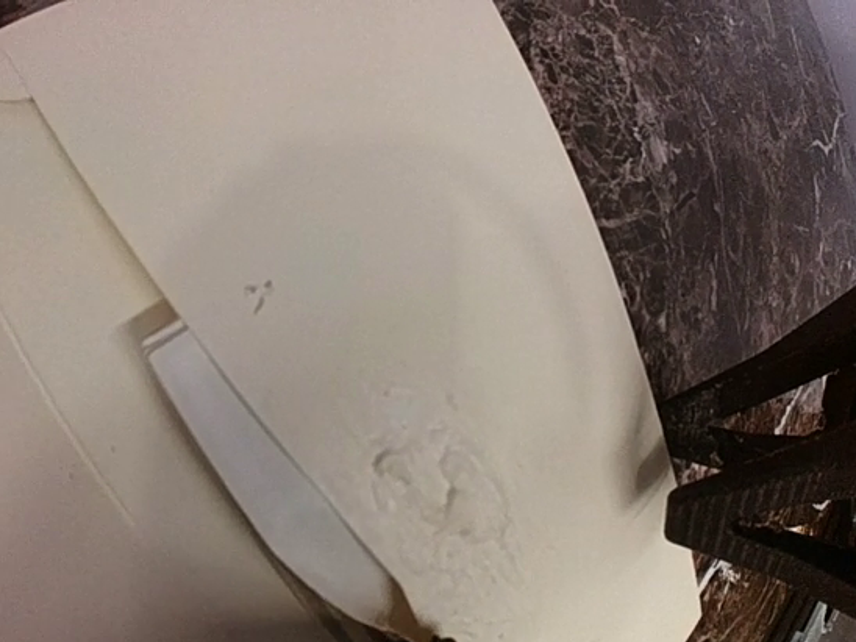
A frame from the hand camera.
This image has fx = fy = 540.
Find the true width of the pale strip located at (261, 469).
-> 1.1 cm.
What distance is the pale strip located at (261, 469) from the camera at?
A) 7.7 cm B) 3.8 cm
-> A
